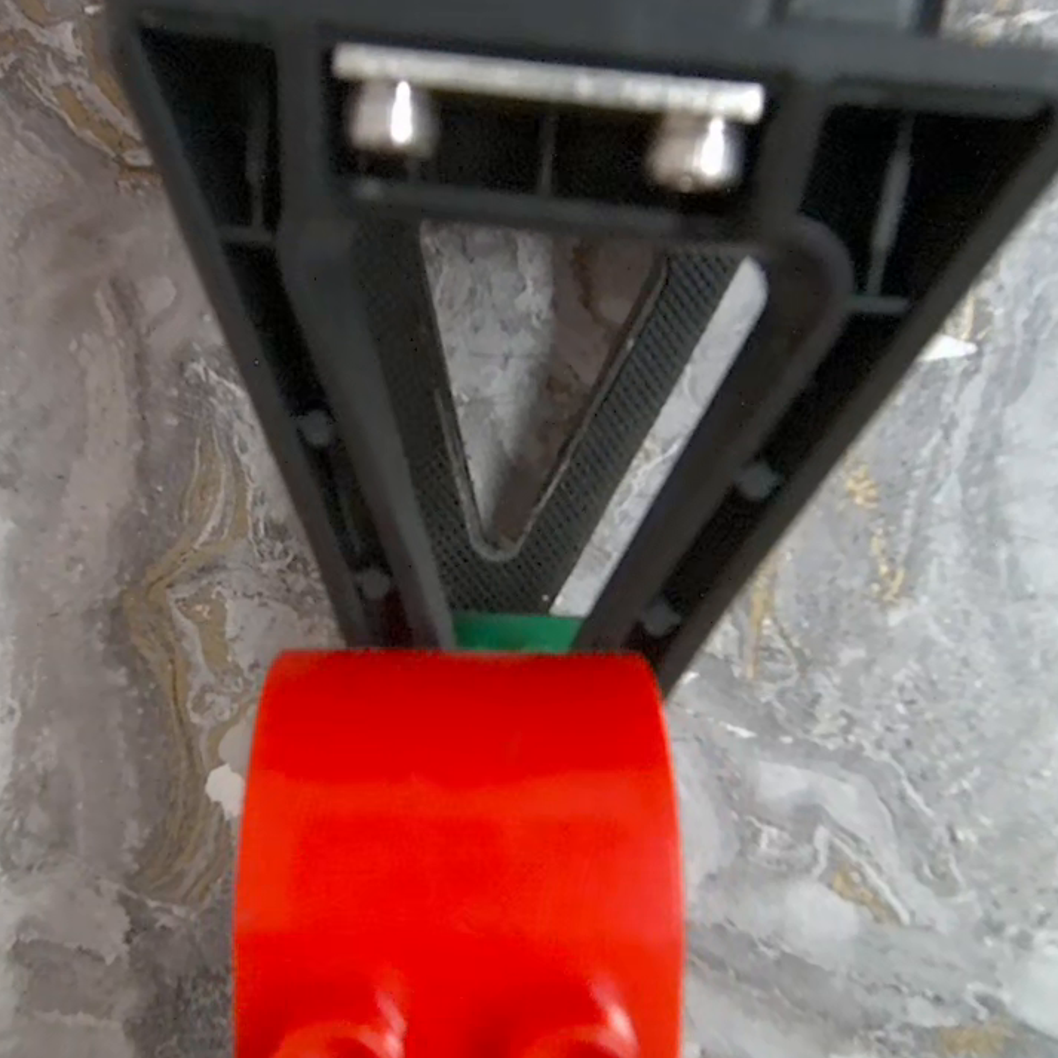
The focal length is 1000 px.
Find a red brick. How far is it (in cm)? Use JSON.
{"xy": [456, 886], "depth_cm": 7.2}
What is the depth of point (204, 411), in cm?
17.5
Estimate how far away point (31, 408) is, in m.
0.18
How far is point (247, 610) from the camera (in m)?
0.17
